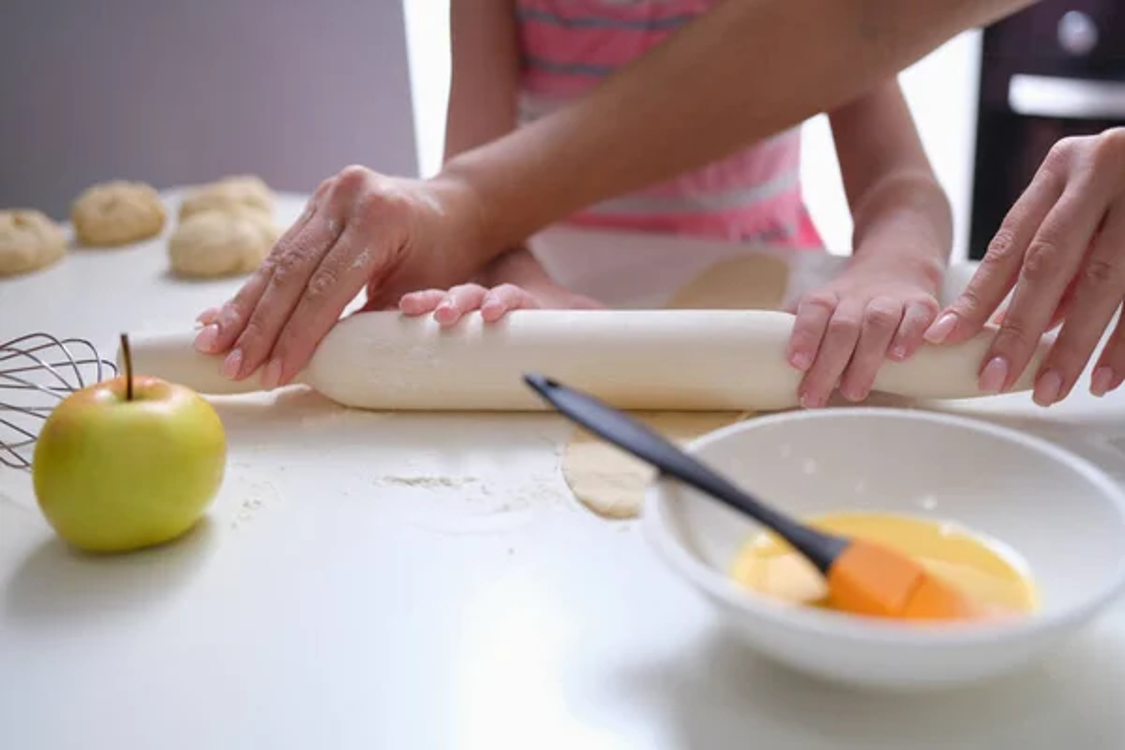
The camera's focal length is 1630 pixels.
How wide does the hand have to open to take the rolling pin at pixel (569,355), in metres?
0.046 m
What would the rolling pin at pixel (569,355) measure tip to tip, in metres?
0.408 m
I need to know which is nearer the camera, the rolling pin at pixel (569,355) or the green apple at pixel (128,464).
the green apple
Edge to edge, how wide is the green apple at pixel (128,464), in metres?
0.076 m
Straight-line distance, the green apple at pixel (128,464) to the rolling pin at pixel (569,355), in metres?
0.202 m
